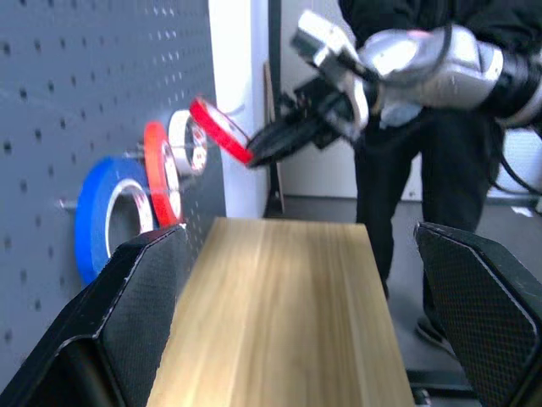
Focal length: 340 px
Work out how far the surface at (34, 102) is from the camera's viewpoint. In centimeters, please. 21.1 centimetres
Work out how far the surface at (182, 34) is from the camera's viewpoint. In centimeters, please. 44.8 centimetres
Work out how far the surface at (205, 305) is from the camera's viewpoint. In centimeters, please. 43.9 centimetres
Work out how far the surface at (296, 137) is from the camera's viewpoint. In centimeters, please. 34.3 centimetres
